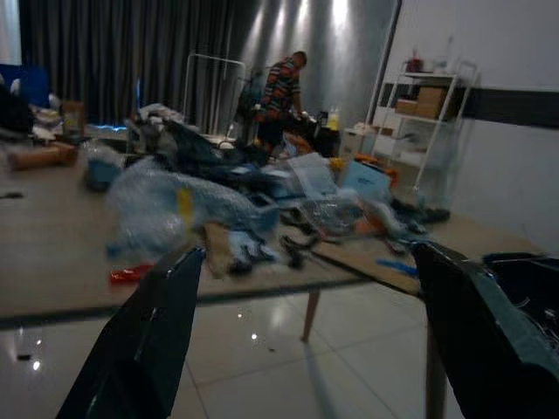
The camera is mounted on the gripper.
Prompt: I want the one farther from the camera, the spot at pixel <513, 330> or the spot at pixel <304, 287>.
Response: the spot at pixel <304, 287>

Prompt: I want the one farther from the camera, the spot at pixel <319, 228> or the spot at pixel <187, 182>.
Response: the spot at pixel <319, 228>

Prompt: I want the one farther from the camera, the spot at pixel <216, 243> or the spot at pixel <105, 271>.
Response: the spot at pixel <216, 243>

Prompt: What's the camera depth reading for the spot at pixel <258, 232>? A rough figure will do. Write numbers in words.
Response: fifty-one centimetres

